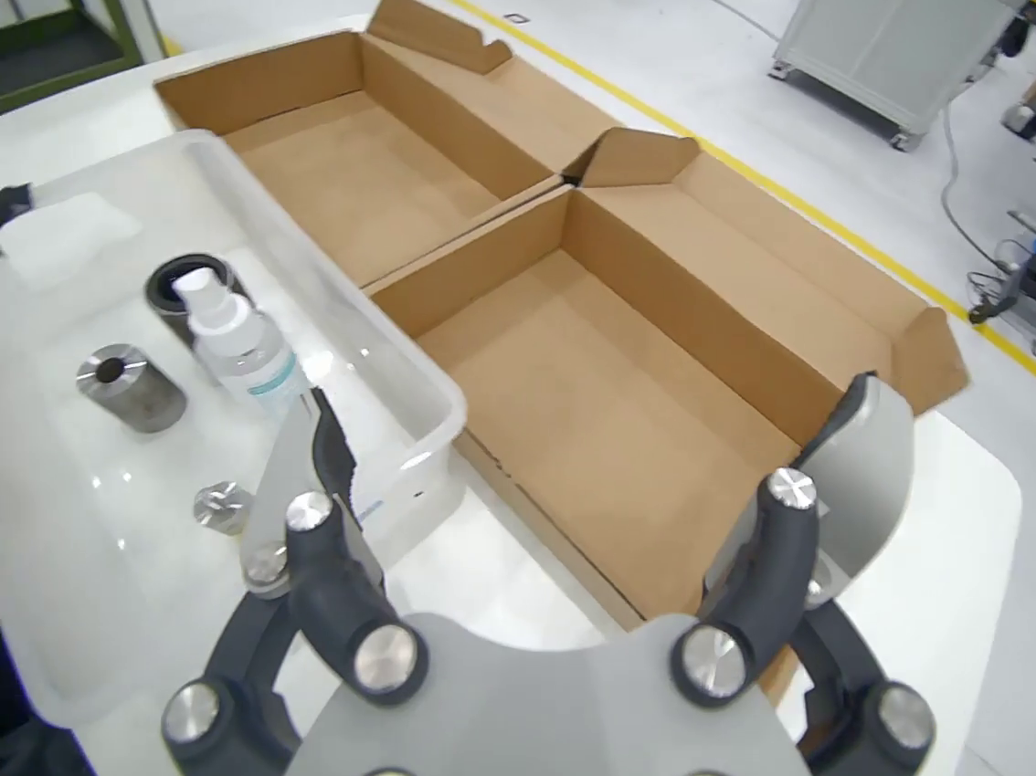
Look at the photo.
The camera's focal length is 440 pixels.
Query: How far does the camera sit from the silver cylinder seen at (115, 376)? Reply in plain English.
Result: It's 10.1 inches away.
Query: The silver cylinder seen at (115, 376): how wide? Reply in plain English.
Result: My estimate is 1.5 inches.
